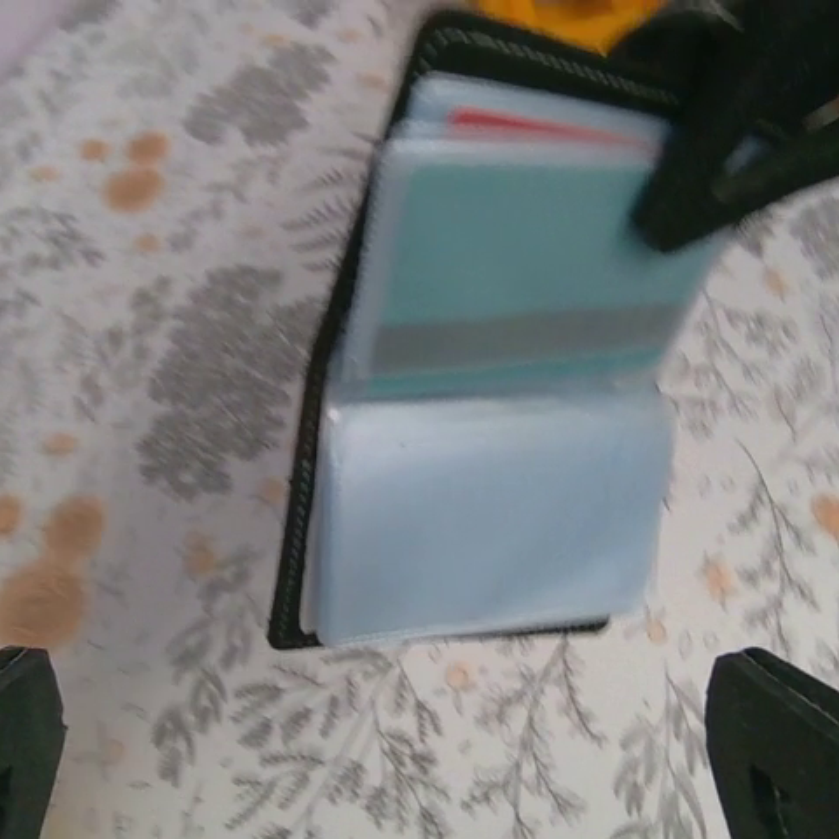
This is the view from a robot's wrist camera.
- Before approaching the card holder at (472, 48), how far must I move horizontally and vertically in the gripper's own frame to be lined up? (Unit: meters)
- It's 0.015 m to the right and 0.074 m up.
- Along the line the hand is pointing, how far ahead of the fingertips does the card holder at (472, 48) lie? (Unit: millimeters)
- Estimated 77 mm.
